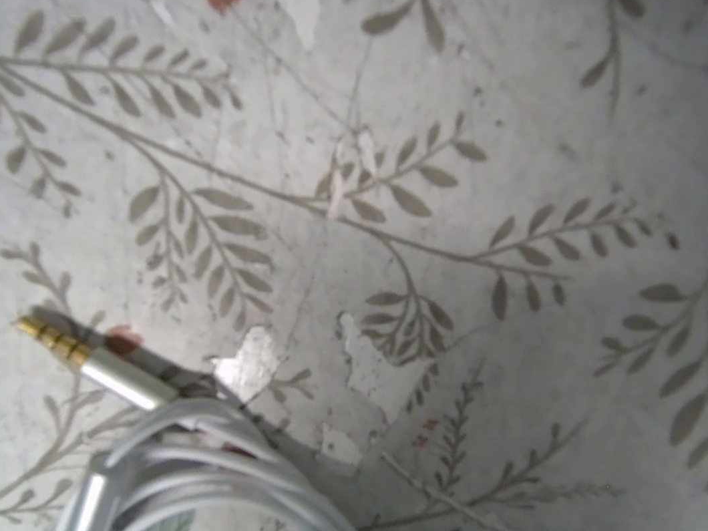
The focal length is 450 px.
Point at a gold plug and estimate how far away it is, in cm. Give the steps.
Location: (51, 338)
Opposite edges: (17, 321), (87, 358)
Span in pixels = √((87 - 17)² + (358 - 321)²) = 79 px
Physical span ≈ 1.4 cm
Depth = focal length × physical span / span in pixels = 450 × 1.4 / 79 = 8.0 cm
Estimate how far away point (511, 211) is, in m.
0.079
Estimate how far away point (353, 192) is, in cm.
7.8
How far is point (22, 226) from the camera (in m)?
0.079
